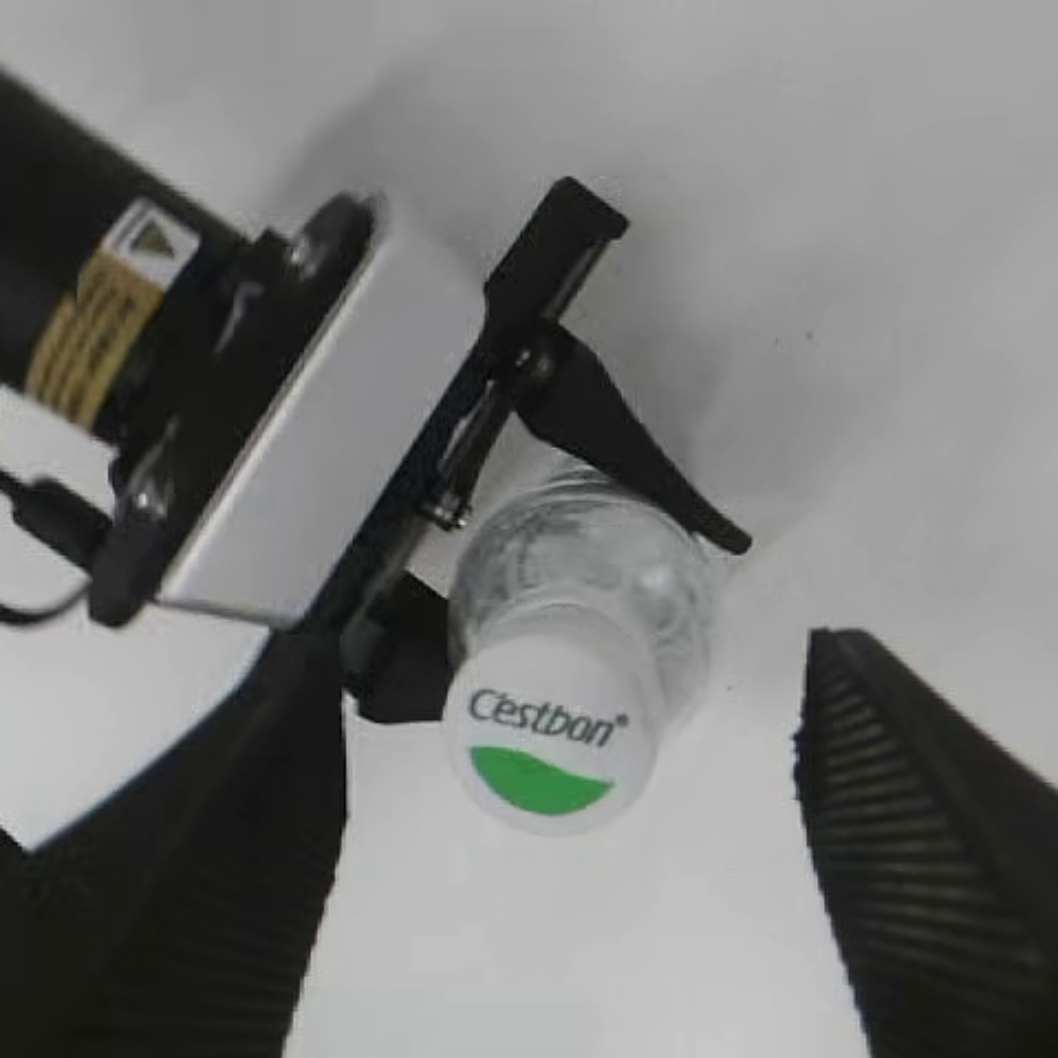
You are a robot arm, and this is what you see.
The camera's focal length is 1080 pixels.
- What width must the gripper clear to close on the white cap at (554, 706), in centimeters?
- Roughly 3.2 cm.
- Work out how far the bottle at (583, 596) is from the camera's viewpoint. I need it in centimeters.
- 17.2 cm.
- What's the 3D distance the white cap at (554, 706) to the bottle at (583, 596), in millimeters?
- The distance is about 23 mm.
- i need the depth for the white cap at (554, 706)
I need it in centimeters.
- It's 15.4 cm away.
